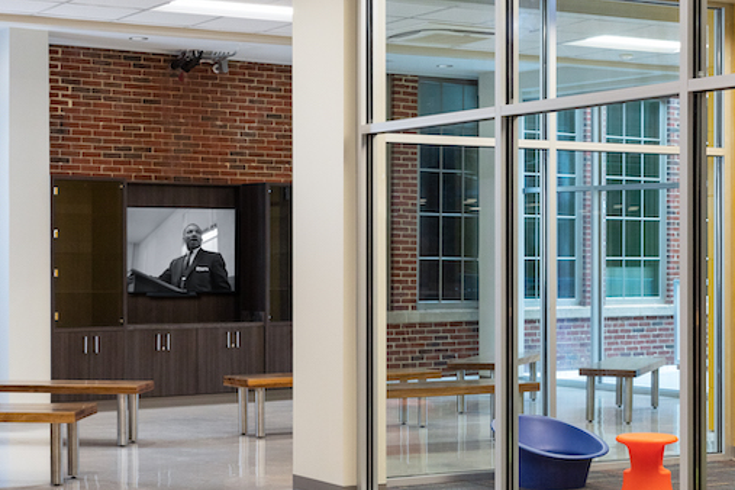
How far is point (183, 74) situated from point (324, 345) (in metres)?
5.85

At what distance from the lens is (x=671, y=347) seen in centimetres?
518

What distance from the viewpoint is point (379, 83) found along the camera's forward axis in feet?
22.9

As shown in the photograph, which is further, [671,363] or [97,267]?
[97,267]

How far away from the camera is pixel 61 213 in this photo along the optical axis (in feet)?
37.4

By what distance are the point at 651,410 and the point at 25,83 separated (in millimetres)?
7424

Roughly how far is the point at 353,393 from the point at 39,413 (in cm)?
187

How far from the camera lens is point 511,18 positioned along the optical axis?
6.01 meters

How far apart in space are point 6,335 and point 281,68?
3916 mm

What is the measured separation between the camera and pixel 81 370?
11442mm

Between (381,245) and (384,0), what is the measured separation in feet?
4.26

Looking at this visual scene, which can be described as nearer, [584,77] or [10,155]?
[584,77]

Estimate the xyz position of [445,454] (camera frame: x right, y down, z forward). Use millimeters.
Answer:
(394, 1053, 6516)

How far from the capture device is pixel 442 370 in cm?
643

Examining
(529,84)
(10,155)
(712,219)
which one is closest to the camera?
(712,219)

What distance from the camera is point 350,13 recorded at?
23.1ft

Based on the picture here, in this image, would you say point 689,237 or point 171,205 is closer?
point 689,237

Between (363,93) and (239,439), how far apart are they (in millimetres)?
3609

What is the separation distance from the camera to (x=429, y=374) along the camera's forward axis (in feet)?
21.5

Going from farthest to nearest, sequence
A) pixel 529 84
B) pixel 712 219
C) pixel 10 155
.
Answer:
pixel 10 155, pixel 529 84, pixel 712 219

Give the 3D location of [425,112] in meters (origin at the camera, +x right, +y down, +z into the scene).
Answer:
(0.30, -0.67, 6.62)

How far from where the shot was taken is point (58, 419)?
755 cm

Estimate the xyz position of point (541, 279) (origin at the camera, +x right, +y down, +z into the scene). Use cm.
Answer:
(79, 15, 587)
